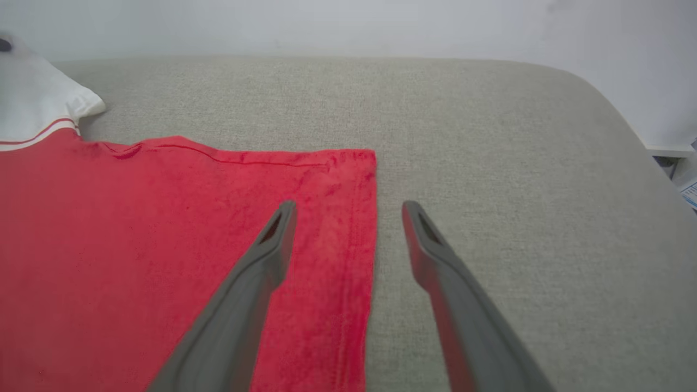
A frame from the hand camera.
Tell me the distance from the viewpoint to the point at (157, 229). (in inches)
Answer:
7.3 in
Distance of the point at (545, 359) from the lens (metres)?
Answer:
0.144 m
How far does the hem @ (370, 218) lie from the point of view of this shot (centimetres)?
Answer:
18.7 cm
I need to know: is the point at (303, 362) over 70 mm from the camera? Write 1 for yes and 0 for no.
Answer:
1
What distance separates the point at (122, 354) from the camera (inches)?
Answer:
5.7 in
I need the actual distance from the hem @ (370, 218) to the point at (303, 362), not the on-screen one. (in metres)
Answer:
0.096 m
